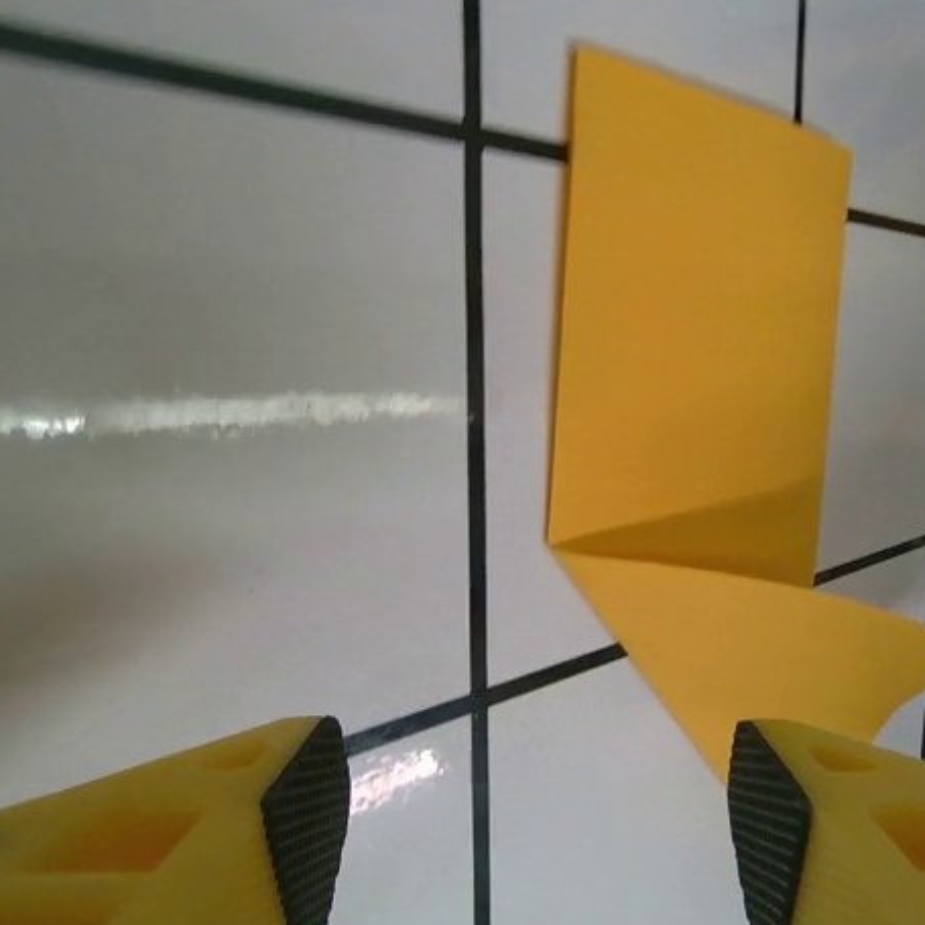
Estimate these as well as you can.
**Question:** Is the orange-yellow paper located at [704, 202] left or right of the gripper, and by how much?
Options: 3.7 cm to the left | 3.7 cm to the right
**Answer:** 3.7 cm to the right

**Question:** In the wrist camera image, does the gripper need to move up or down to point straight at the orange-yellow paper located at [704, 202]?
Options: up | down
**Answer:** up

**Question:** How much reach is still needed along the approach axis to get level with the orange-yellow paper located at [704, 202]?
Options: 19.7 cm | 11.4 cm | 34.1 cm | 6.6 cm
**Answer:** 11.4 cm

